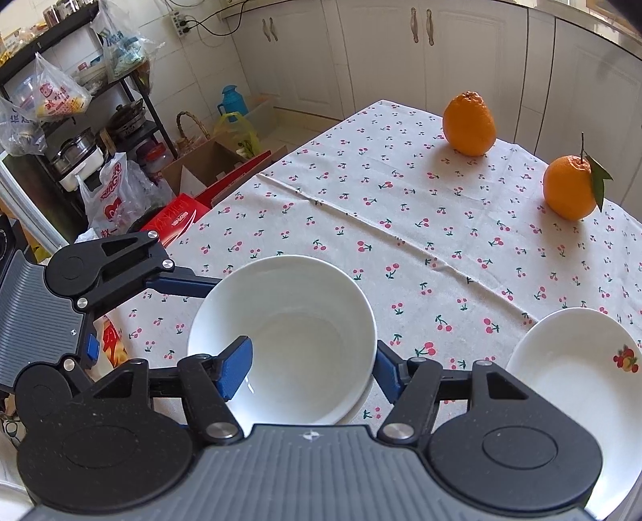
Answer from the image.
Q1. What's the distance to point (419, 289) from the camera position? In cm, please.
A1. 26.9cm.

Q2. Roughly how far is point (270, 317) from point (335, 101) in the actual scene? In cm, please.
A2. 146.6cm.

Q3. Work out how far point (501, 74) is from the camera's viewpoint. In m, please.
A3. 0.656m.

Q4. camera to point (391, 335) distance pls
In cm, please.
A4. 24.9cm.

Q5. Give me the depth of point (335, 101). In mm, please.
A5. 1316mm.

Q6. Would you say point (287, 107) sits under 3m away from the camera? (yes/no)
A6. Yes.

